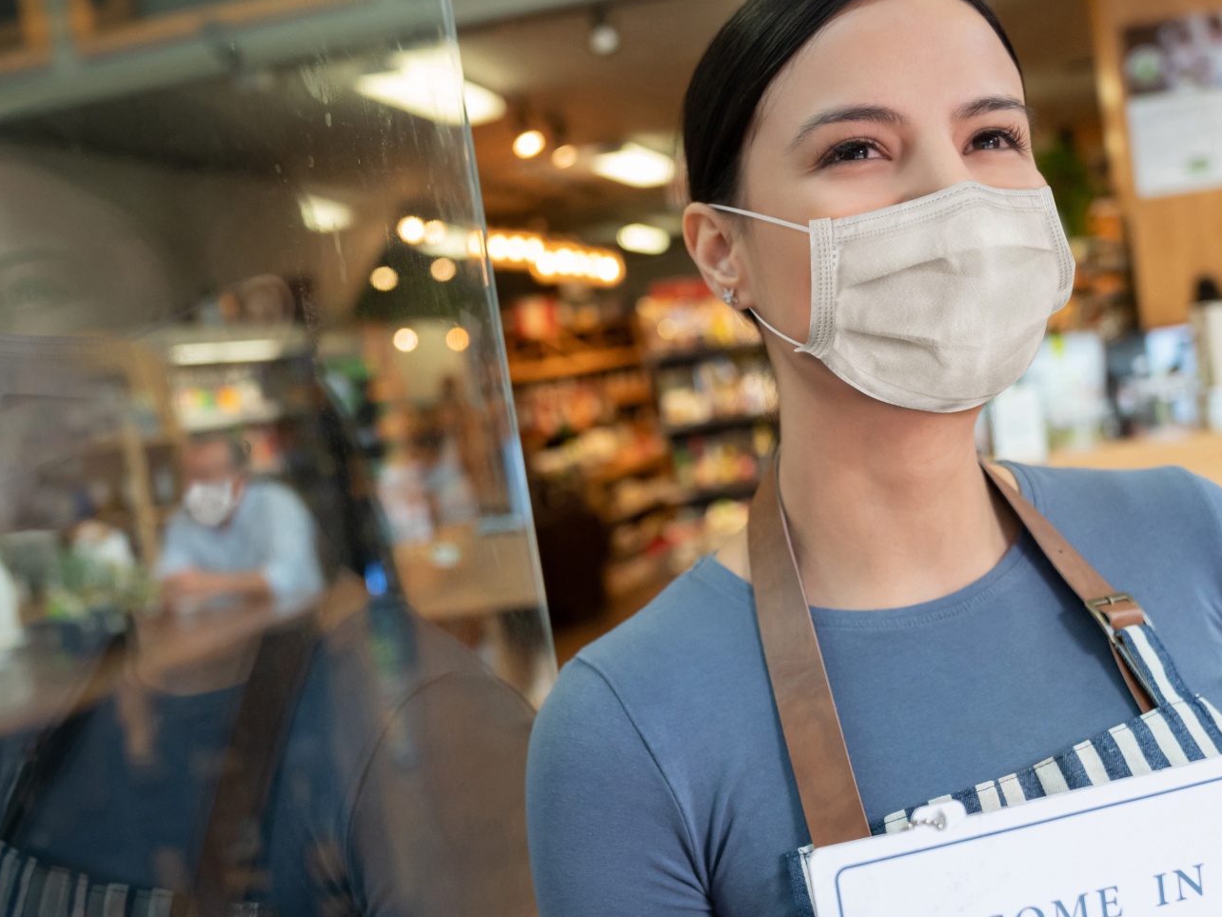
> Which one is closer up, the white face mask near x=934, y=293 or the wooden pillar near x=1187, y=215?
white face mask
> Could you estimate how far pixel x=647, y=855 is from the camera, in centimeters? Just the number.
70.1
> What distance is pixel x=830, y=236 from the camera at, in centimeters? Just the number.
77.1
> Need depth of the blue long-sleeve shirt near x=732, y=820 from the camera. Measure in centimeters. Just the number.
71.7
> Estimate the extra distance from the camera to pixel x=1211, y=267 compared with the apron neck strap near x=815, y=681. Measure in centimeters. Just the number.
266.4
> What is the depth value of pixel x=911, y=478, in centimeters? Just the number.
78.4
